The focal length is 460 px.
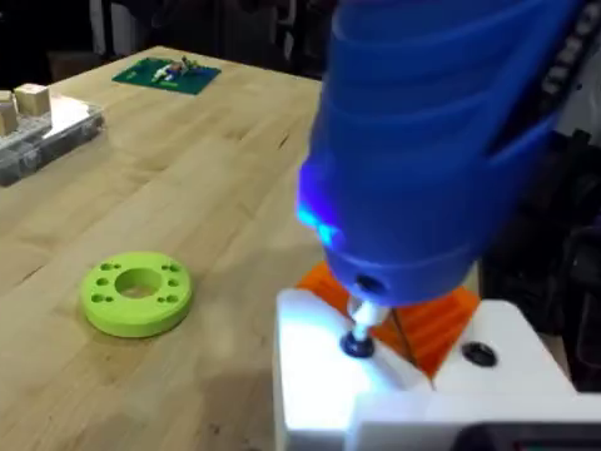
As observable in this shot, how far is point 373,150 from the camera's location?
0.103 meters

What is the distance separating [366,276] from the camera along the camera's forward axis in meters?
0.129

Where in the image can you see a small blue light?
(314,223)

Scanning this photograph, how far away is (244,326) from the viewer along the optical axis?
1.226 ft

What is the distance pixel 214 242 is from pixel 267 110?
389mm

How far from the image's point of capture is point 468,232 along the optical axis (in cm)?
11.6

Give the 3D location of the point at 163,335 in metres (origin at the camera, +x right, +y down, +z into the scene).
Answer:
(-0.109, 0.087, 0.352)

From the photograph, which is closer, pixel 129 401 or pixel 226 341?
pixel 129 401

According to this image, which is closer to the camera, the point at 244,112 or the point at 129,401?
the point at 129,401

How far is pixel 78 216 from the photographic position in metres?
0.461

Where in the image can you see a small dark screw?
(358, 345)

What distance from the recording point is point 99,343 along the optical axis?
0.335 metres

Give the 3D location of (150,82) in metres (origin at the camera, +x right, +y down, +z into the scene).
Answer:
(-0.276, -0.265, 0.822)

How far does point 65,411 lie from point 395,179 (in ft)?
0.939

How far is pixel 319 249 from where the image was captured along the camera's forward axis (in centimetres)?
47.8

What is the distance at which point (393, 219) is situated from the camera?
11.1 cm

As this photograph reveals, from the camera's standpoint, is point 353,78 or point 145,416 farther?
point 145,416

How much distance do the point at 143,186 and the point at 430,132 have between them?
481 mm
